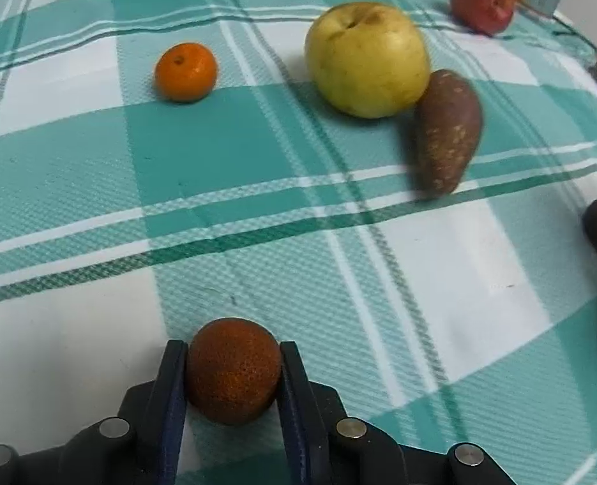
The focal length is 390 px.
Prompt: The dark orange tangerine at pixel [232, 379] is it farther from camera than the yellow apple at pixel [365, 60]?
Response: No.

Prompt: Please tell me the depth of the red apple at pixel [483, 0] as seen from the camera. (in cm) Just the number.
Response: 28.4

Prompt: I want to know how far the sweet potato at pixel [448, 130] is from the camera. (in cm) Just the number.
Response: 17.3

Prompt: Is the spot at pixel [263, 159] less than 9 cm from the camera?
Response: No.

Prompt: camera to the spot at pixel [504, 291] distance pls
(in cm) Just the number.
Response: 16.6

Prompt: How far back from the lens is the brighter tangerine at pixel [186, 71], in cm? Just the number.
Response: 17.6

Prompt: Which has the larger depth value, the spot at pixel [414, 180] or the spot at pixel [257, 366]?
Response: spot at pixel [414, 180]

